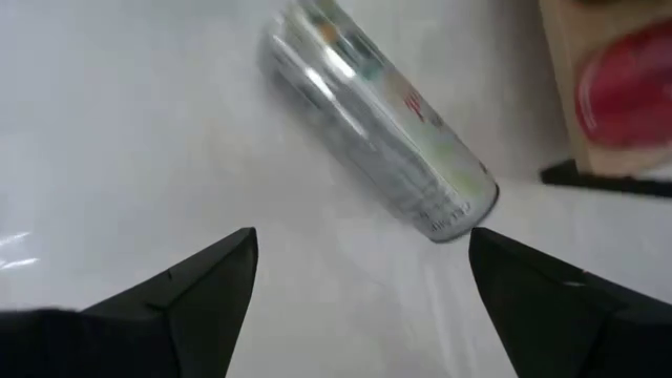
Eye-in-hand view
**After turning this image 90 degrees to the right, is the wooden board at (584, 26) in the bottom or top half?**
bottom

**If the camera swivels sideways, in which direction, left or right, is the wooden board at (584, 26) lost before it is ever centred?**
left

